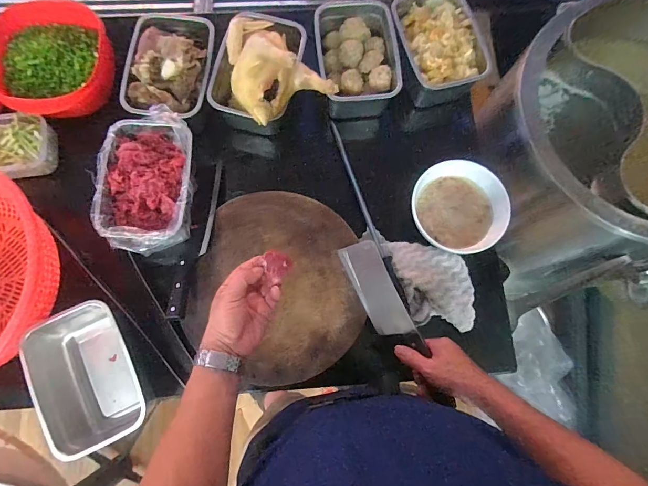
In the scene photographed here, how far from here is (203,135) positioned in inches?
28.00

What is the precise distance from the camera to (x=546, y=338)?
1140 millimetres

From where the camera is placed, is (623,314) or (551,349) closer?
(623,314)

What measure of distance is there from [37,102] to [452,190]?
767 millimetres

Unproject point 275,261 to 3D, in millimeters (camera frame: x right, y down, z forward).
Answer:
(-66, 25, 483)

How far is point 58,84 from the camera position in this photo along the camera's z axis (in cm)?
66.6

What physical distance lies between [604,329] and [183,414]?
46.58 inches

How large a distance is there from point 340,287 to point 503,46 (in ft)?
5.718

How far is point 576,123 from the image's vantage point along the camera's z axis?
0.710m

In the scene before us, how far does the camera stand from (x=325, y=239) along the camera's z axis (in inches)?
25.50

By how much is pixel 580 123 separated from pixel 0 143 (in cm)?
105.8

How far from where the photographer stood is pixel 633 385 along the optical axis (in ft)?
3.559

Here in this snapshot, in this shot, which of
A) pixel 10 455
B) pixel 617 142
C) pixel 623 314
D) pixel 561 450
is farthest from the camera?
pixel 623 314

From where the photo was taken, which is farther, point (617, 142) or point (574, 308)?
point (574, 308)

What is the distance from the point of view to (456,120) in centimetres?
75.9

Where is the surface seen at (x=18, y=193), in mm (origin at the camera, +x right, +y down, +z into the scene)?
(-464, -74, 535)

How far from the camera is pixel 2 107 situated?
637 mm

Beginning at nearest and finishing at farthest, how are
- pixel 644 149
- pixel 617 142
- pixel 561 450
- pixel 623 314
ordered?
pixel 561 450 < pixel 617 142 < pixel 644 149 < pixel 623 314

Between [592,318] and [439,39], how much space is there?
916 mm

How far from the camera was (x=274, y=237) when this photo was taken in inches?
25.03

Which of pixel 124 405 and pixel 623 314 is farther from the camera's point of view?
pixel 623 314

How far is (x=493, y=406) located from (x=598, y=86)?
0.602m

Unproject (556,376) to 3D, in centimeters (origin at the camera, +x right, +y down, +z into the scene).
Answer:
(71.0, 41.1, 111.9)
